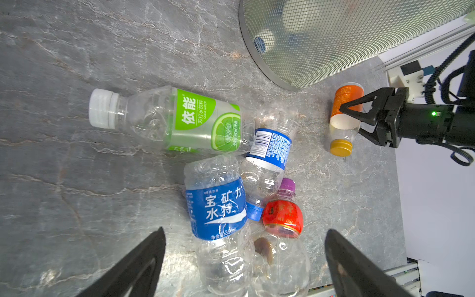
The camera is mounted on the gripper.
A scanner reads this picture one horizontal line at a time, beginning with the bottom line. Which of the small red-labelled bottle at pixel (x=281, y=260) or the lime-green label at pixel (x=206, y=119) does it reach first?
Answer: The small red-labelled bottle.
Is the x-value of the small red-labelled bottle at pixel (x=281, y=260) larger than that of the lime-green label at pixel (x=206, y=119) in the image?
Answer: Yes.
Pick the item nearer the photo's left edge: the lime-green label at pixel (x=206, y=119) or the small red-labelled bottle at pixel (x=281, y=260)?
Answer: The lime-green label.
